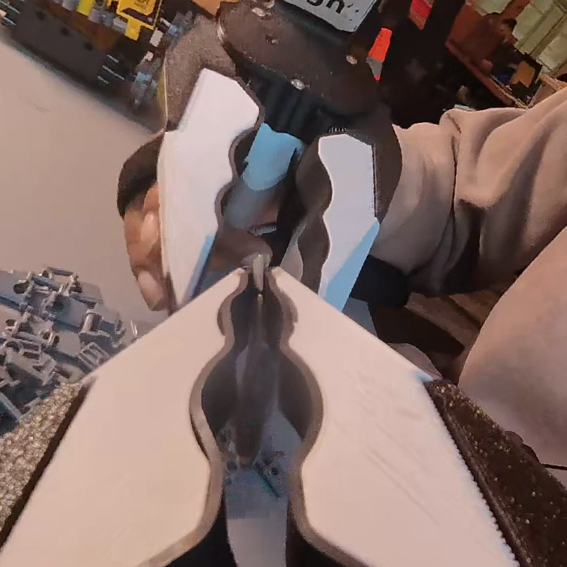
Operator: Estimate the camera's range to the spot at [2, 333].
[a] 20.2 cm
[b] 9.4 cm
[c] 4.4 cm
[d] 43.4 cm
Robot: [a] 20.2 cm
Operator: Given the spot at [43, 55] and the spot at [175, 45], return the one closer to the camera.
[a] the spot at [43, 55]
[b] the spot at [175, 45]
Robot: [b] the spot at [175, 45]
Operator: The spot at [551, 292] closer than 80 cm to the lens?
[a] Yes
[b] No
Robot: [a] Yes
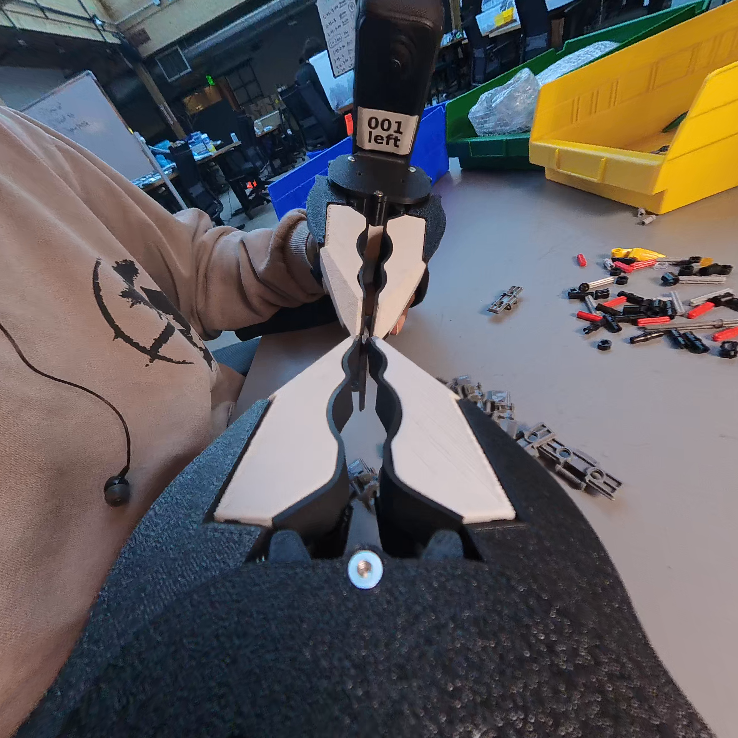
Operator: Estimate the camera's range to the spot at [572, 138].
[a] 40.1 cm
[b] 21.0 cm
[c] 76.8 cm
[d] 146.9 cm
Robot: [a] 40.1 cm
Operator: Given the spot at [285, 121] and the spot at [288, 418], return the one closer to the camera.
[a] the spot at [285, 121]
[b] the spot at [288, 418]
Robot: [b] the spot at [288, 418]
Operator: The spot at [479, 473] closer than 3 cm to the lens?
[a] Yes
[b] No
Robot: [b] No
